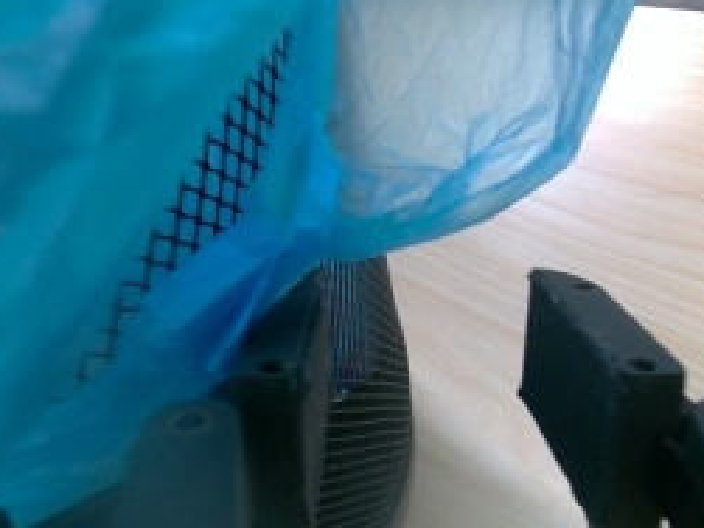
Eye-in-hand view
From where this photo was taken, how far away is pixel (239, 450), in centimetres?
6.5
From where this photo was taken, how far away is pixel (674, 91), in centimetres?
34.9
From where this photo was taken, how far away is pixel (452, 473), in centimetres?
21.0
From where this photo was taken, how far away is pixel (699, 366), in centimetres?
21.8
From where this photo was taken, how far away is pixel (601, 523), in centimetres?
7.6
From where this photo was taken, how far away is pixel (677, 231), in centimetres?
26.9
